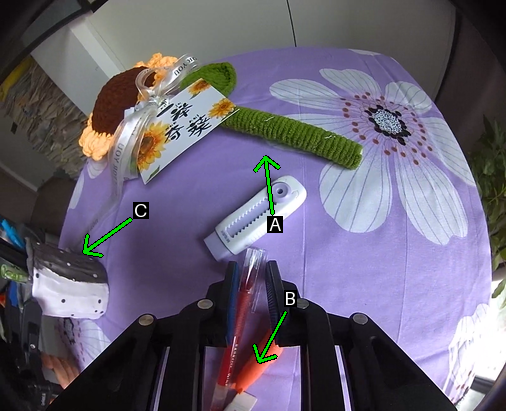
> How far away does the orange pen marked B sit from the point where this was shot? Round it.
Around 10 centimetres.
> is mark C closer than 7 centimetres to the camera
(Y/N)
N.
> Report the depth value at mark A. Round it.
Around 16 centimetres.
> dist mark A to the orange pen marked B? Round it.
Around 16 centimetres.
